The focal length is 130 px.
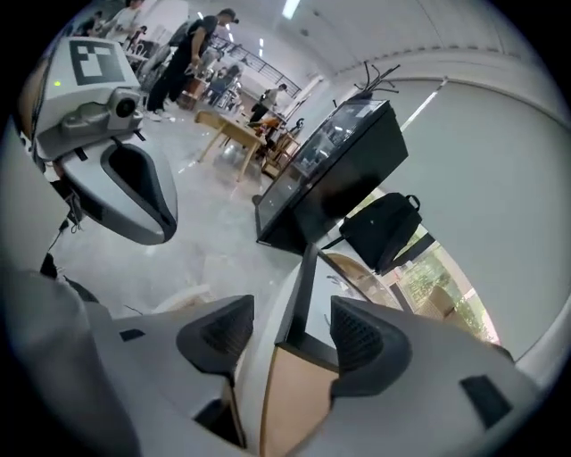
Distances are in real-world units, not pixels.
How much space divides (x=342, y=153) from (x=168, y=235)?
72.1 centimetres

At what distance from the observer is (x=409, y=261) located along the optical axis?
581mm

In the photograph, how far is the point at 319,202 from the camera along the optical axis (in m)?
0.765

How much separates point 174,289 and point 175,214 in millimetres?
491

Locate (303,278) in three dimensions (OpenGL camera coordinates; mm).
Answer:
(17, -58, -155)

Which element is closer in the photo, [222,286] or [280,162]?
[222,286]

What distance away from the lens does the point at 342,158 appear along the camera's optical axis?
599 millimetres

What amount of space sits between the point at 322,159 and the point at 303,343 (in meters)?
0.741

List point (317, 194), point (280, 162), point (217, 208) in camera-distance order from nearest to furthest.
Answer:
point (317, 194) → point (217, 208) → point (280, 162)

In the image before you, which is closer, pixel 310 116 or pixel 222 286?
pixel 222 286

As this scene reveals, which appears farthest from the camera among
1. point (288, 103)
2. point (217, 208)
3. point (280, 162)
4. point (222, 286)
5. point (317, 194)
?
point (288, 103)

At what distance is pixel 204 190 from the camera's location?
2.843 feet

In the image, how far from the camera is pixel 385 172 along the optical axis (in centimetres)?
71.1

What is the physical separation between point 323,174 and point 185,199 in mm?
810

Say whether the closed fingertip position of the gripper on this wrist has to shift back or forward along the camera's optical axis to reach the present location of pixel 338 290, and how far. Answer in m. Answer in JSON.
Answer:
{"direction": "forward", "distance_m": 0.076}

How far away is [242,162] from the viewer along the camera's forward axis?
182.3cm

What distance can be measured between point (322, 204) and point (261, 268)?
51.4 cm

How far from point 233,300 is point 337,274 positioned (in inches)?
7.06

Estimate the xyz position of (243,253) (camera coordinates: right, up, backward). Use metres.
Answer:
(-0.261, -0.132, -0.737)

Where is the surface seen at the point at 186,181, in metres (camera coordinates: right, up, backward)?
(-0.729, 0.341, -0.790)

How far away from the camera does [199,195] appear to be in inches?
31.41

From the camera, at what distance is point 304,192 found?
70.3 cm

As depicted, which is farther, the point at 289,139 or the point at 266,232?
the point at 289,139

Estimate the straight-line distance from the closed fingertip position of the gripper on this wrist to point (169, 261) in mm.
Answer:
576

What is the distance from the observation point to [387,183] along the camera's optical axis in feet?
3.013

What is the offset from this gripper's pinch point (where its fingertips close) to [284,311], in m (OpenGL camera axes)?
(0.002, -0.025, -0.011)

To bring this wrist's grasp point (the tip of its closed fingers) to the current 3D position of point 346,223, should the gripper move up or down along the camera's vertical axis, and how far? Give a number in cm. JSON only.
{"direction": "up", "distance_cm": 9.1}
